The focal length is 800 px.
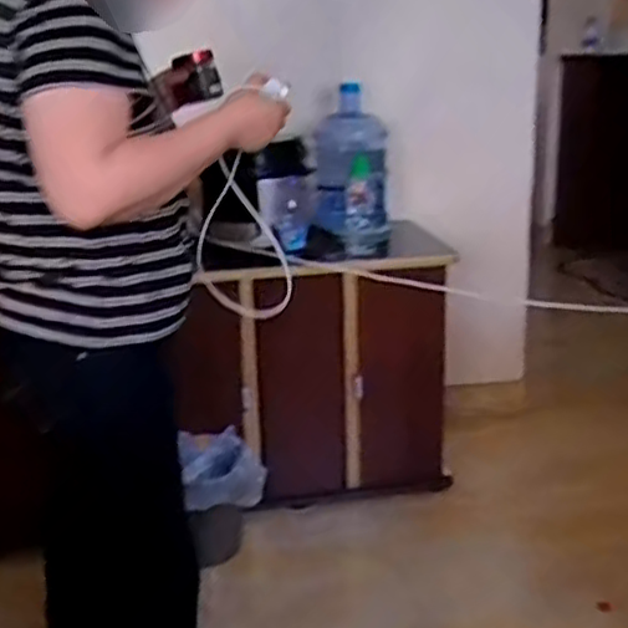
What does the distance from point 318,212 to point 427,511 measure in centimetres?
78.9

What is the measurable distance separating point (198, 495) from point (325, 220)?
663 mm

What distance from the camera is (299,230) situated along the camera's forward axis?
1743 millimetres

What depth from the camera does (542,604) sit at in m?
1.637

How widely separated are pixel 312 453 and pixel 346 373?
0.225 metres

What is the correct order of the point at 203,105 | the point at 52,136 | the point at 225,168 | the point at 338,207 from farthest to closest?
the point at 338,207 → the point at 203,105 → the point at 225,168 → the point at 52,136

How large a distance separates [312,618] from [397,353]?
1.894ft

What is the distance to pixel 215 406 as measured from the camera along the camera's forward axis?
71.31 inches

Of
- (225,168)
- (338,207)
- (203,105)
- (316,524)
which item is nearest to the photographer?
(225,168)

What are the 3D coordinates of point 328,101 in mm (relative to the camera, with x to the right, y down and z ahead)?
(36, -518, 1933)

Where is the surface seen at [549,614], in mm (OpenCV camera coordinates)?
(477, 611, 1642)

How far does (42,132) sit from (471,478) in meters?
1.500

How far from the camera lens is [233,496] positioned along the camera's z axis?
1.728m

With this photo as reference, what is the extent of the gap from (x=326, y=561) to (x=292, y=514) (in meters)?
0.136

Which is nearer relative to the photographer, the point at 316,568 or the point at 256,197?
the point at 256,197

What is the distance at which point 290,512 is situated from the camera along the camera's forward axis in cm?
192.6

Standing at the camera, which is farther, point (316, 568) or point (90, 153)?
point (316, 568)

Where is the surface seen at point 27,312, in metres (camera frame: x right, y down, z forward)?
(-0.357, -0.002, 1.000)

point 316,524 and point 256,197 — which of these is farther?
point 316,524

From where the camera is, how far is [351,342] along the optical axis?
5.884 ft

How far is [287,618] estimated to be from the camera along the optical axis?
1.593 m

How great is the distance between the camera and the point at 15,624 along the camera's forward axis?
5.640 ft

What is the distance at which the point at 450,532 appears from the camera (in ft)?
6.463
